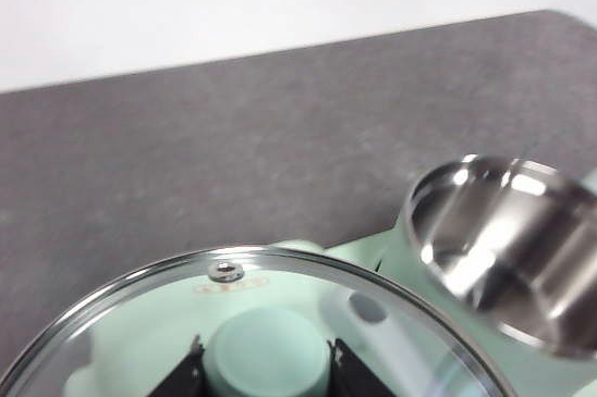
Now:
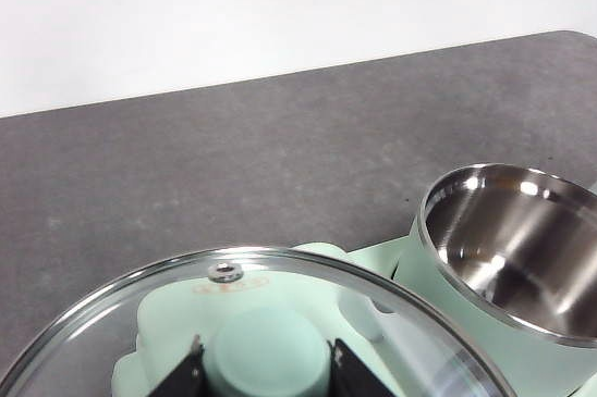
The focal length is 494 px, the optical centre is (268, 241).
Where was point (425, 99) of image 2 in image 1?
[406, 81]
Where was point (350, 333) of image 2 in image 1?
hidden
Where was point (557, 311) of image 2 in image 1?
[549, 315]
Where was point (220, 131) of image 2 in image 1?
[189, 115]
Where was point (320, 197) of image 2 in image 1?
[297, 187]
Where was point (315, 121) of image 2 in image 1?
[291, 104]
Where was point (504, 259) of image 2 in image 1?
[494, 257]
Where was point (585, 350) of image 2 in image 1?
[585, 362]
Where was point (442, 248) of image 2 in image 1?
[428, 244]
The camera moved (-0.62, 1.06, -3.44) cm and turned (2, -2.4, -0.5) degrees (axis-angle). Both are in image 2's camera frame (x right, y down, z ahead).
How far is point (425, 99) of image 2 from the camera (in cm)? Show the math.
Match in image 1: (406, 81)
Lens distortion: small
Corrected for the turn = (406, 81) rotated by (-2, 2.4, 0.5) degrees = (428, 99)
Shift in x = 428 - 425 = 3 px, too small to triangulate
Estimated depth: about 70.6 cm
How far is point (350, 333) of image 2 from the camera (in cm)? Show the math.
Match in image 1: hidden, so can't triangulate
Estimated depth: about 18.0 cm
